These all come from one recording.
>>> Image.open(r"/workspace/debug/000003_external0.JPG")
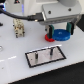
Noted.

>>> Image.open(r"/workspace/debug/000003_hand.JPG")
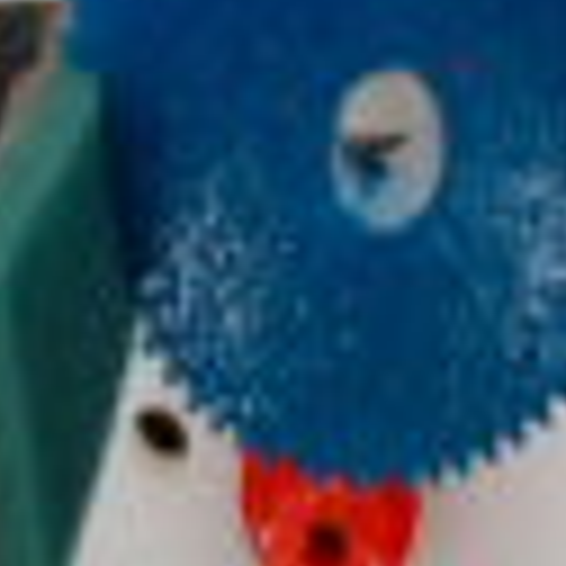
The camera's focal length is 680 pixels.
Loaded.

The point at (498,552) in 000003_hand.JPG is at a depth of 12.6 inches.
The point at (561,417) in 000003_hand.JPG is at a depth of 11.7 inches.
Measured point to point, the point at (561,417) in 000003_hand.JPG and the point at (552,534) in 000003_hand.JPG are 2.8 inches apart.
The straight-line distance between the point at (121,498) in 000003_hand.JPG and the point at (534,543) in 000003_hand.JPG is 8.3 inches.
